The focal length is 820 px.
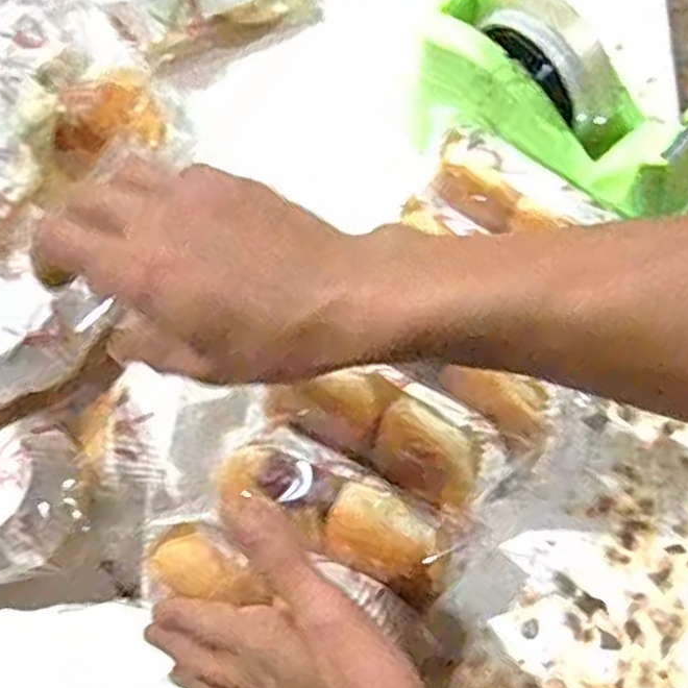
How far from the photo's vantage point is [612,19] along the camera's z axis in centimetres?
58.3

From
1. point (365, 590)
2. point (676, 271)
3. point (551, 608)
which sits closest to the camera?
point (676, 271)

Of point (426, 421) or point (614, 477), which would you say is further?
point (614, 477)

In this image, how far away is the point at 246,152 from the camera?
58.3 cm

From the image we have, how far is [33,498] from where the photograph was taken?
40.0 cm

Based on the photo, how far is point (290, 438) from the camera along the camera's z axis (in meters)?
0.422

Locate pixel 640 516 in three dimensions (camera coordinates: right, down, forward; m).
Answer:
(0.168, 0.098, 0.447)

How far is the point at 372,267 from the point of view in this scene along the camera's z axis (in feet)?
1.012

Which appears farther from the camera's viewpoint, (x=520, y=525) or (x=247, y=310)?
(x=520, y=525)

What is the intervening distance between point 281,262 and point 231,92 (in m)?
0.302

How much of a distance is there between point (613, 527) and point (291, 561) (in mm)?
218

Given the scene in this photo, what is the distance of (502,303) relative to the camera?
28.4 centimetres

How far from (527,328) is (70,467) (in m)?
0.255

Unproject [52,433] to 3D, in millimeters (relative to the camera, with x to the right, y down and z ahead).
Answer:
(-148, 47, 429)

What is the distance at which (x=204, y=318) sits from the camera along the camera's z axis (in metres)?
0.316

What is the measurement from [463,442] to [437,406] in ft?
0.078

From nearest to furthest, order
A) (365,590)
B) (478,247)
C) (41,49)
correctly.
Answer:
(478,247) → (365,590) → (41,49)

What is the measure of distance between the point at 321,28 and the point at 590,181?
257mm

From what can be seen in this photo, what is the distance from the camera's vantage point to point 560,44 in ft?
1.434

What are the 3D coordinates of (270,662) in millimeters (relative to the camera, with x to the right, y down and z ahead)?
(-29, 128, 323)

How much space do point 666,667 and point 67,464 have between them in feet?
1.079

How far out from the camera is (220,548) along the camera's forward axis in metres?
0.388

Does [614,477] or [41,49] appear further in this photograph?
[41,49]
